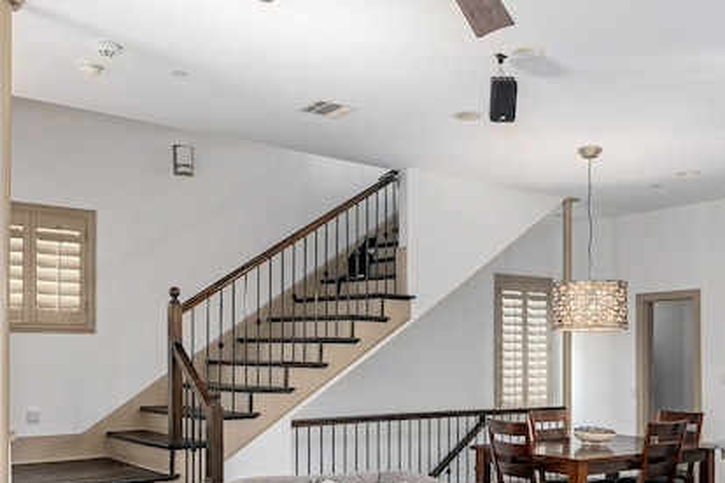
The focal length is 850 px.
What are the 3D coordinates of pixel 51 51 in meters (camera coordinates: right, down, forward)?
(-1.50, -0.90, 4.42)

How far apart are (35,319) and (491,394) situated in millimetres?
4624

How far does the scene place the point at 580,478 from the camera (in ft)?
16.6

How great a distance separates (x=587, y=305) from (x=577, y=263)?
3.02 m

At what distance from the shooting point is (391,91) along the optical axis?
16.3 feet

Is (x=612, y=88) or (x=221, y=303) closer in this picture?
(x=612, y=88)

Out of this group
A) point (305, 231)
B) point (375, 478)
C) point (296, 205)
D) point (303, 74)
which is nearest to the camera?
point (375, 478)

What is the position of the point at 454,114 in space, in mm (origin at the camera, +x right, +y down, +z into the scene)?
(586, -767, 5392)

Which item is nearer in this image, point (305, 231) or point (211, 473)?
point (211, 473)

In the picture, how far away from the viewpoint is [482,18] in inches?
116

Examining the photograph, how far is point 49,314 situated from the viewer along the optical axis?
6.40 meters

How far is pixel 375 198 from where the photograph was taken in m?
8.07

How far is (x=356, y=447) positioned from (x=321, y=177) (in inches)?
98.6

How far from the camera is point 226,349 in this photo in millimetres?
7237

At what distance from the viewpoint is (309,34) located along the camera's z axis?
4107 mm

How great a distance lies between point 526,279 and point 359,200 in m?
3.04

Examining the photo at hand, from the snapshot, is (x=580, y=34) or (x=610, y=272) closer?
(x=580, y=34)

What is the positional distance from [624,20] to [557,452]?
9.60ft

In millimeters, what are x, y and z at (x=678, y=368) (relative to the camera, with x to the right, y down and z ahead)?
(3249, 1312, 8460)

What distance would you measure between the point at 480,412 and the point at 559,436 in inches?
67.2

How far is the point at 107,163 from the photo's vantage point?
22.3 ft

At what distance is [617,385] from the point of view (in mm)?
8961

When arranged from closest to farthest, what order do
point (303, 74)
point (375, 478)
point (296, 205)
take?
point (375, 478)
point (303, 74)
point (296, 205)
